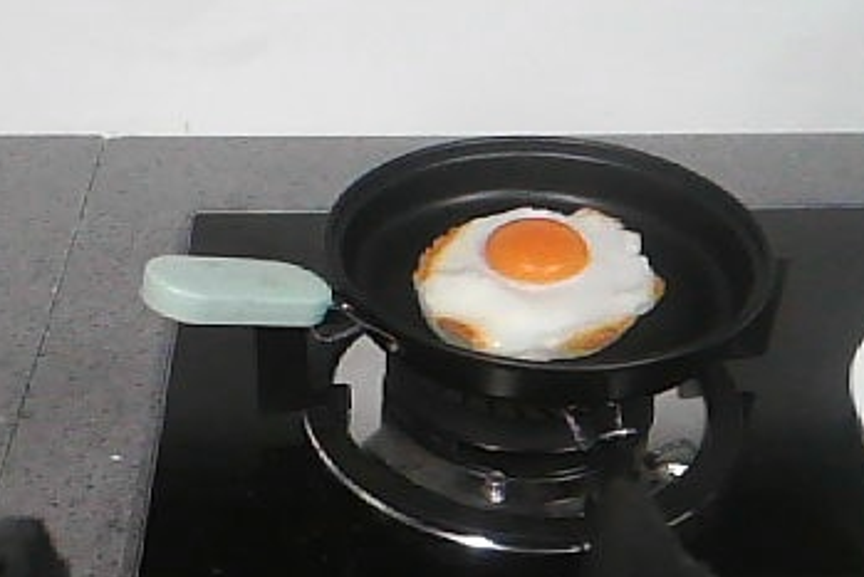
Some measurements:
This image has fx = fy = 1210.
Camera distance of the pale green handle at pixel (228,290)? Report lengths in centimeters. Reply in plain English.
The pale green handle at pixel (228,290) is at a depth of 37.7 cm.
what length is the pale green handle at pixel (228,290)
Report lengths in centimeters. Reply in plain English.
Measured along its longest side, the pale green handle at pixel (228,290) is about 6.3 cm.
